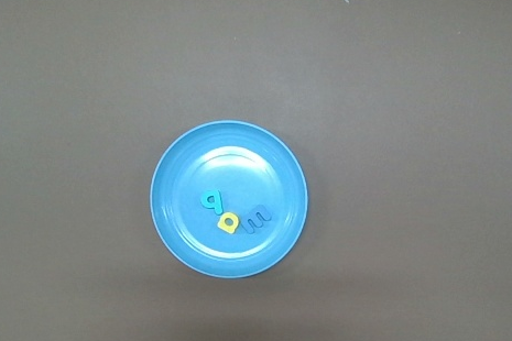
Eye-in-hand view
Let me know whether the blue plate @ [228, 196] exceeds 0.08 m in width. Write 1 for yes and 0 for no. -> 1
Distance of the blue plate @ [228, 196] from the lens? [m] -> Roughly 0.553 m.
